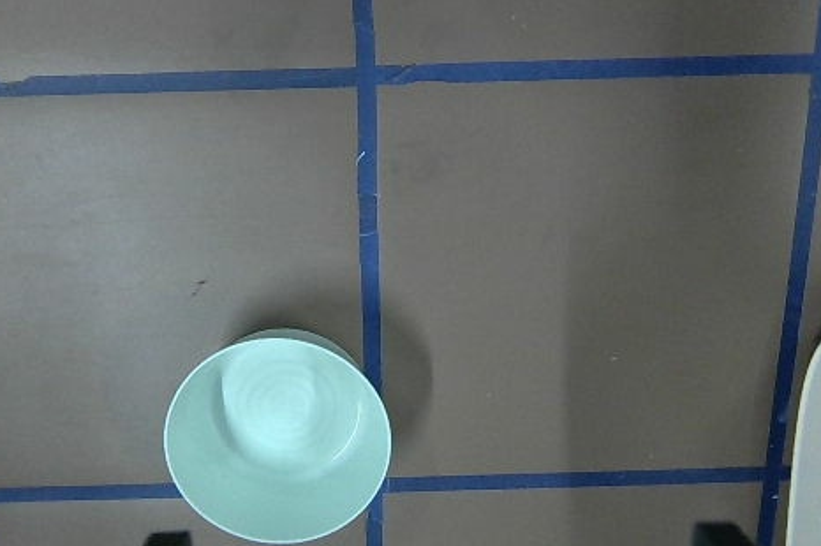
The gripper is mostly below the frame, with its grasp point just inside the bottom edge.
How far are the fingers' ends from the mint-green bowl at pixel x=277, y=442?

32.9 cm

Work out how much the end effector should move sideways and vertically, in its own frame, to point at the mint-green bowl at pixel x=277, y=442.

left 7.1 cm, down 8.9 cm

